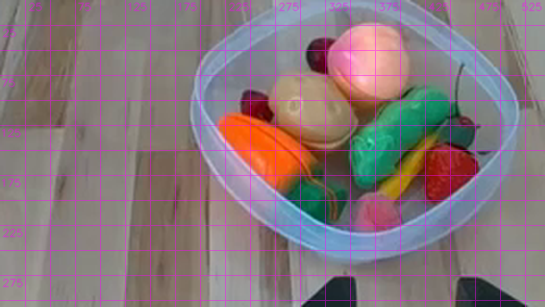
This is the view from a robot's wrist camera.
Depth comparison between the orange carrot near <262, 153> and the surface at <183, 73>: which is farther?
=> surface at <183, 73>
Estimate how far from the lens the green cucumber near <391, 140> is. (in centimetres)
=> 34.6
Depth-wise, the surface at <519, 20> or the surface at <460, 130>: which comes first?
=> surface at <460, 130>
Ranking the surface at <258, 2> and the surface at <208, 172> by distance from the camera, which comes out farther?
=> surface at <258, 2>
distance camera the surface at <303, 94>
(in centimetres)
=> 36.4
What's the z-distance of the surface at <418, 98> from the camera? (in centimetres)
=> 36.9
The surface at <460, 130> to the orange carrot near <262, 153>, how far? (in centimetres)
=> 11.9
